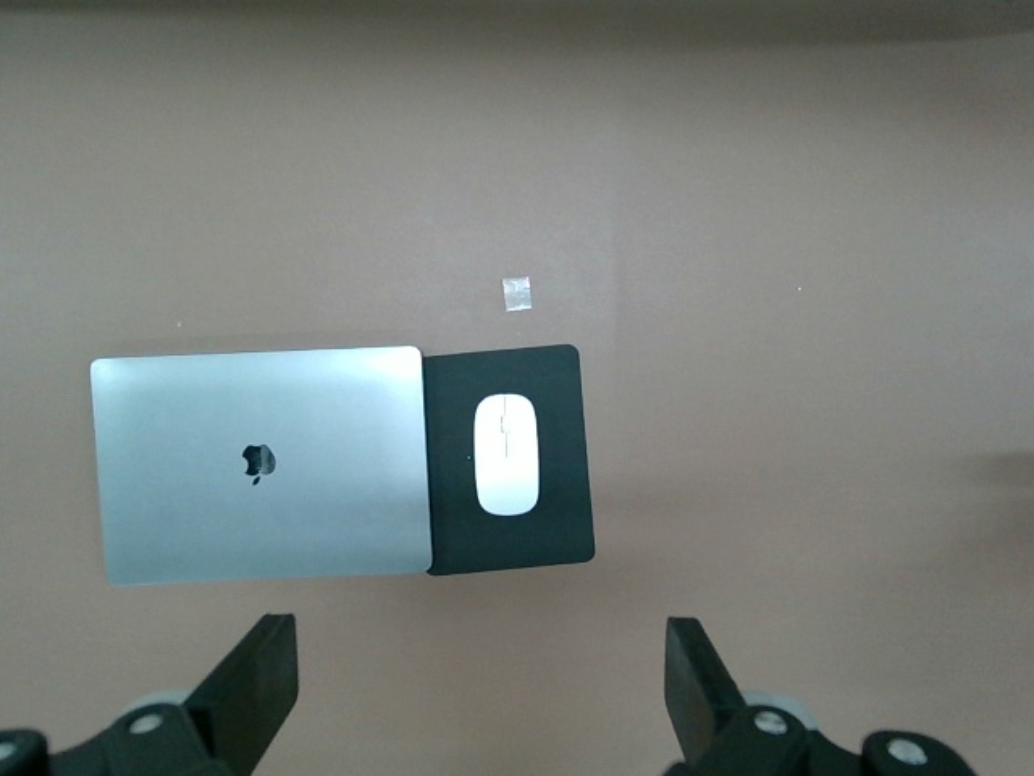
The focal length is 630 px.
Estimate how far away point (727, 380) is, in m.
0.589
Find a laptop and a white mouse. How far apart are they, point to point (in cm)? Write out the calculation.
Laptop: pixel (249, 464), depth ≈ 57.1 cm
White mouse: pixel (504, 419), depth ≈ 58.3 cm
Difference in the image plane ≈ 23.7 cm
Depth difference = 58.3 - 57.1 = 1.2 cm
Total distance = √(difference in the image plane² + depth difference²) = √(23.7² + 1.2²) = 23.7 cm
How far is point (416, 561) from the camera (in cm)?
58.1
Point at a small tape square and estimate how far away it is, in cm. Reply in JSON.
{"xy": [514, 286], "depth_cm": 58.1}
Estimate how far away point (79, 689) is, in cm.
59.4
